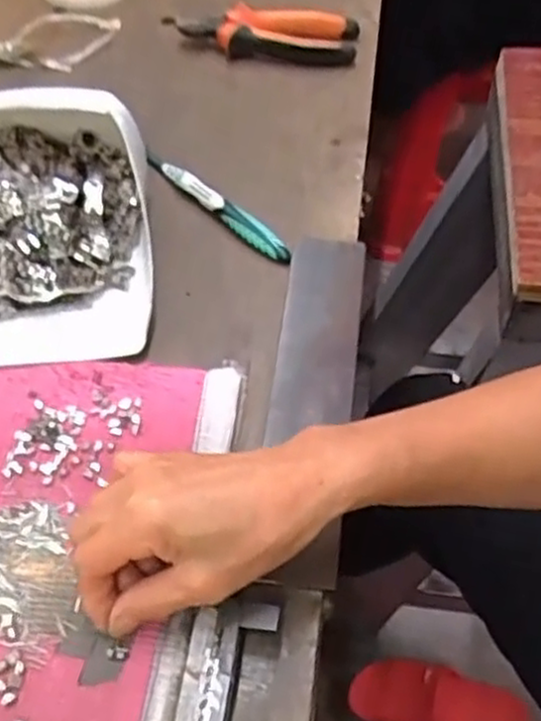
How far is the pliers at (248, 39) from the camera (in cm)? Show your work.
Edge pixels: (162, 21), (359, 38)
Physical span across the view: about 17.2 cm
Span in pixels = sqrt((359 - 162)^2 + (38 - 21)^2) = 198 px
Focal length: about 750 px
Depth = focal length * physical span / span in pixels = 750 * 17.2 / 198 = 65.2 cm
